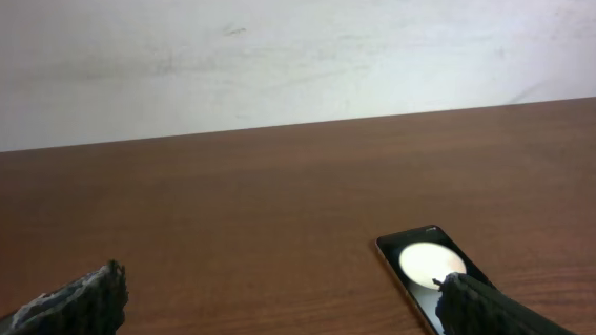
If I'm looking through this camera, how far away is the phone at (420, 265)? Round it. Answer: approximately 32 cm
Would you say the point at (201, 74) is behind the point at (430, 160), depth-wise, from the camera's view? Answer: yes
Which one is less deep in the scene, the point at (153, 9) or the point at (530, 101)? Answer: the point at (153, 9)
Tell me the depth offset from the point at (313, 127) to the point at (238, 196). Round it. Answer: approximately -17 cm
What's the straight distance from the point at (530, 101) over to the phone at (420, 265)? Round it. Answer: approximately 51 cm
